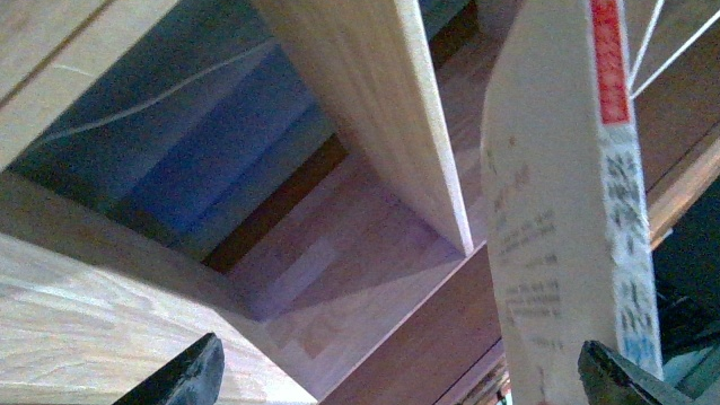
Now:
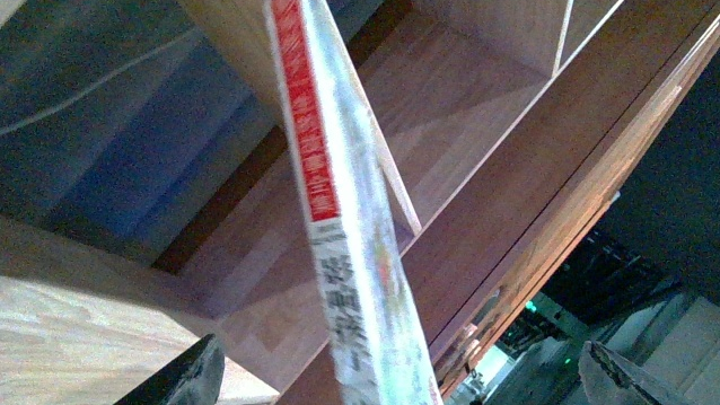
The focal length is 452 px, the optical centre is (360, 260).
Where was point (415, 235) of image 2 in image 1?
[466, 255]
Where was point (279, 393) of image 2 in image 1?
[317, 400]
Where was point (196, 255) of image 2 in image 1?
[246, 257]
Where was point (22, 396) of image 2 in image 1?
[96, 378]
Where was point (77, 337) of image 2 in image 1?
[141, 327]
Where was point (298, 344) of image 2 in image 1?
[340, 353]
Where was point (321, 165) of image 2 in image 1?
moved
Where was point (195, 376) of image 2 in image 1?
on the gripper
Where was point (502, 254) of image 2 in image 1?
hidden
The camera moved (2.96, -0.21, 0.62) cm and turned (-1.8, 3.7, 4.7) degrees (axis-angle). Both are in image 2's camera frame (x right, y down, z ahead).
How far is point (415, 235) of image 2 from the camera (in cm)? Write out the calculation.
In image 1: (466, 255)
Lens distortion: small
With the camera's turn undone = (466, 255) rotated by (1.8, -3.7, -4.7) degrees = (434, 234)
Shift in x = 434 − 415 = 19 px
Pixels from centre = 434 − 360 = 74 px
Depth = (focal length × move right − pixels from centre × move ahead) / shift = (452 × 2.96 − 74 × 0.62) / 19 = (1337.92 − 45.88) / 19 = 1292.04 / 19 = 68.0 cm
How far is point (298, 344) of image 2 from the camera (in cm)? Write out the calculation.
In image 1: (340, 353)
Lens distortion: small
With the camera's turn undone = (340, 353) rotated by (1.8, -3.7, -4.7) degrees = (318, 341)
Shift in x = 318 − 298 = 20 px
Pixels from centre = 318 − 360 = -42 px
Depth = (focal length × move right − pixels from centre × move ahead) / shift = (452 × 2.96 − (-42) × 0.62) / 20 = (1337.92 − (-26.04)) / 20 = 1363.96 / 20 = 68.2 cm
